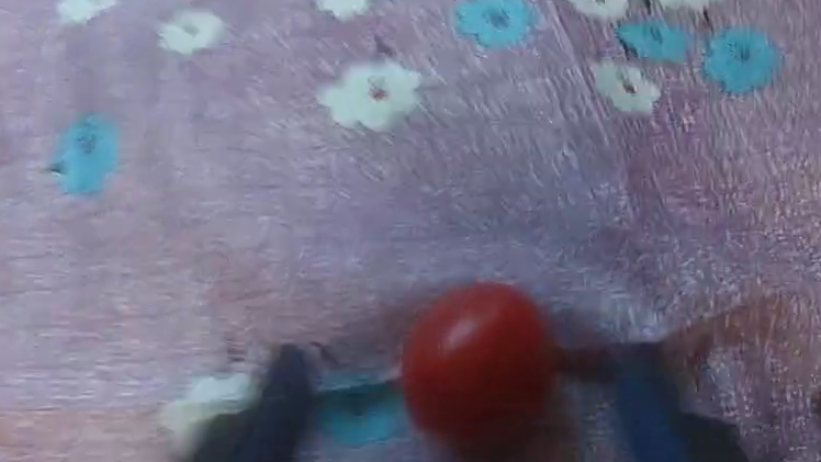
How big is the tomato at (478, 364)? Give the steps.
Real span ≈ 3.1 cm
Edge pixels: (478, 283), (478, 443)
Apparent span = 443 − 283 = 160 px
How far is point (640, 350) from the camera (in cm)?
13.7
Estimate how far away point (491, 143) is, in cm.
16.9
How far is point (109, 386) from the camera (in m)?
0.14
